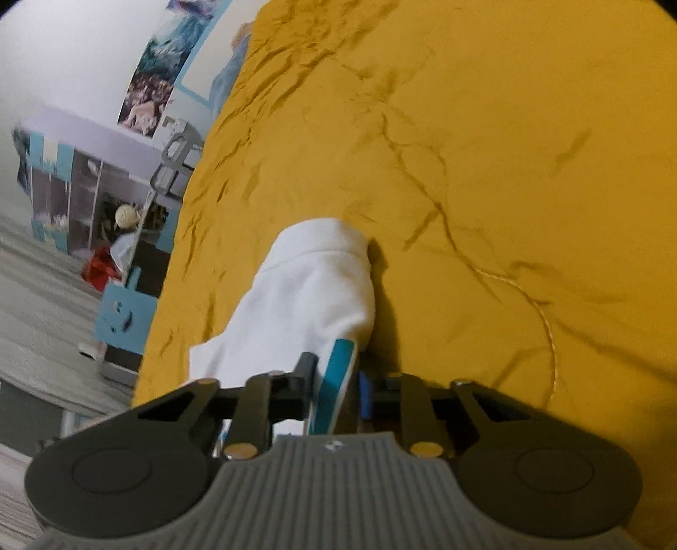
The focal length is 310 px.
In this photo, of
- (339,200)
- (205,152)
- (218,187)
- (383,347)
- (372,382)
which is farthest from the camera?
(205,152)

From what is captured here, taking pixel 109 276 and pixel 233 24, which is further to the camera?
pixel 109 276

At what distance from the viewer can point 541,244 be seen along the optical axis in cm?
9.8

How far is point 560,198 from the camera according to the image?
3.71 inches

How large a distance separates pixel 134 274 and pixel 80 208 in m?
0.810

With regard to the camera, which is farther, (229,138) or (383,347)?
(229,138)

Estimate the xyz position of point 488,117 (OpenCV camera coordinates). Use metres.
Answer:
(0.082, -0.089, 0.135)

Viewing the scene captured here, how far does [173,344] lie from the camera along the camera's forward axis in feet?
1.722

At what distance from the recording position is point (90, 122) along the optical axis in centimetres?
139.2

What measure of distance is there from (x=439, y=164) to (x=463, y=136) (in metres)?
0.022

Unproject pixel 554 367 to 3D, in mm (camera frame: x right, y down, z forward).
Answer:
(72, 27, 81)

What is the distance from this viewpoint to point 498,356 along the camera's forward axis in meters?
0.100

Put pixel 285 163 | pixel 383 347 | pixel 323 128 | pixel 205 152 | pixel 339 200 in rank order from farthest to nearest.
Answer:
1. pixel 205 152
2. pixel 285 163
3. pixel 323 128
4. pixel 339 200
5. pixel 383 347

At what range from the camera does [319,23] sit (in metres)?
0.702

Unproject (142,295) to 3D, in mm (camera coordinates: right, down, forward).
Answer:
(-1162, 62, 1643)

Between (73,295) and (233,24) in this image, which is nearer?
(233,24)

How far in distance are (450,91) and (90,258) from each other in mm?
3096

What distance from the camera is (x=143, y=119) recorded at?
4.920 feet

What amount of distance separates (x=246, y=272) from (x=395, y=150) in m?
0.210

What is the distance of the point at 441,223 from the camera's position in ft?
0.474

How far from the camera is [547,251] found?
3.73 inches

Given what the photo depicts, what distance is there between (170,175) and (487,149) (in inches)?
66.78

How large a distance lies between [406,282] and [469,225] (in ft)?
0.133
